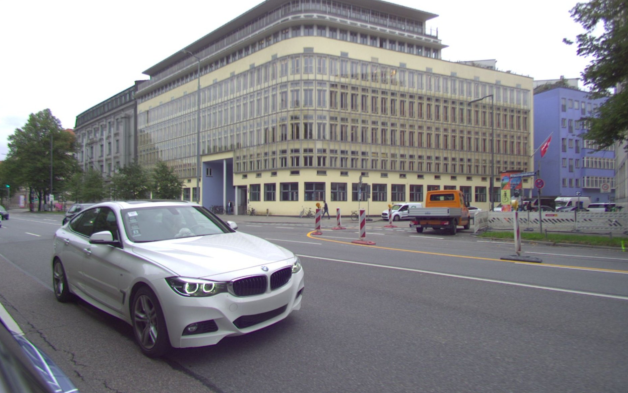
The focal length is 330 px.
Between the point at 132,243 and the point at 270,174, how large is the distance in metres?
30.0

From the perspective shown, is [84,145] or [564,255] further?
[84,145]

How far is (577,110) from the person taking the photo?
50.2 metres

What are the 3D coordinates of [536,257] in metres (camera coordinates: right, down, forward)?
(5.63, 1.49, 8.57)

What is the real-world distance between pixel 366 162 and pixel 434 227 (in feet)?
66.1

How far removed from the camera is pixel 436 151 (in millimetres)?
40216

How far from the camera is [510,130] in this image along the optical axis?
4455 centimetres

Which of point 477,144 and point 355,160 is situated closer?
point 355,160

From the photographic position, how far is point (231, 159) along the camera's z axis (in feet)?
136

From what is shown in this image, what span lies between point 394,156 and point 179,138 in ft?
102

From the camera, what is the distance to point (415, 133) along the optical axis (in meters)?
39.1

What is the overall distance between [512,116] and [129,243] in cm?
5040

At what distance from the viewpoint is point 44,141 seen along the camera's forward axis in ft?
206

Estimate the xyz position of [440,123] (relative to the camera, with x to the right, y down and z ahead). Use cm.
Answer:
(1530, -855, 4059)

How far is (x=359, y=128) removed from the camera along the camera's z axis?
36.4 meters

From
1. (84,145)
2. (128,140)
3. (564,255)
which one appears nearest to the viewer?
(564,255)

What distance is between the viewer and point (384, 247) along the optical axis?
38.8 feet

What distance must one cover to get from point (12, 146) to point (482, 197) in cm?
8023

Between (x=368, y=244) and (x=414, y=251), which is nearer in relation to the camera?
(x=414, y=251)

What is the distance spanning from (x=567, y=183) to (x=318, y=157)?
39025 millimetres

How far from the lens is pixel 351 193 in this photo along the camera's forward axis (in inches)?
1411

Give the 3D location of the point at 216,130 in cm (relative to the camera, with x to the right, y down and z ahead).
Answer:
(-1250, -827, 4264)

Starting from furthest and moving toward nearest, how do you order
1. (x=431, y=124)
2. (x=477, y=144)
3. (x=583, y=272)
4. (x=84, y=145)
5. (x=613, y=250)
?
(x=84, y=145) → (x=477, y=144) → (x=431, y=124) → (x=613, y=250) → (x=583, y=272)
